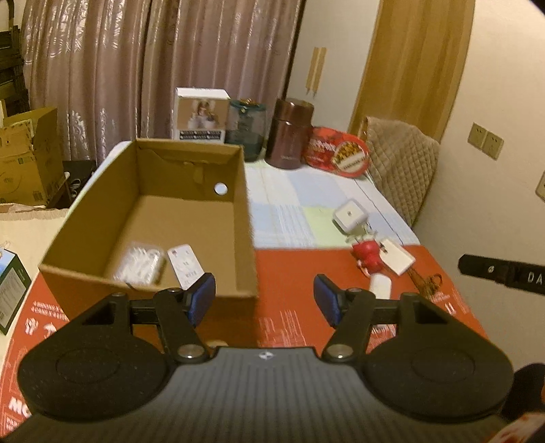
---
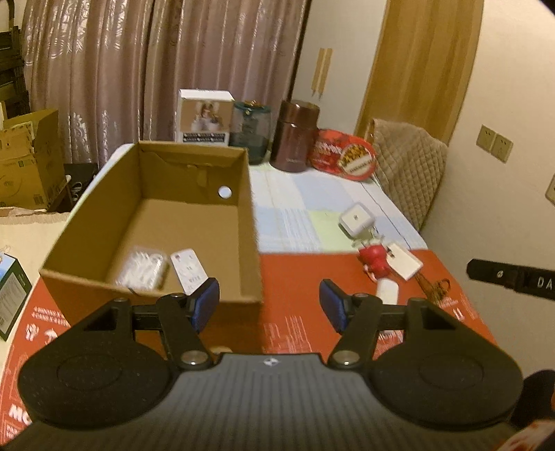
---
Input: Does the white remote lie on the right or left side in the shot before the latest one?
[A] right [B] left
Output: [B]
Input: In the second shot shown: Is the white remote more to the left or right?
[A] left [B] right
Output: [A]
